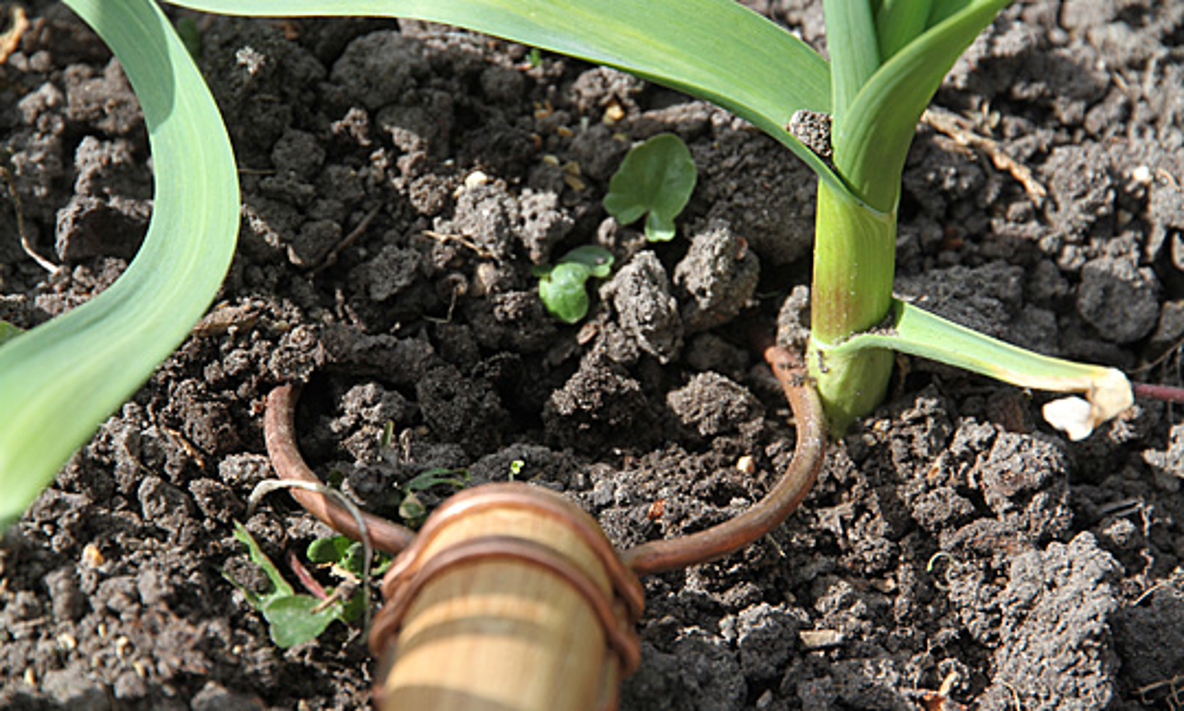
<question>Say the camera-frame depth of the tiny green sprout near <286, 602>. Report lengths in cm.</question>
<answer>It's 30.6 centimetres away.</answer>
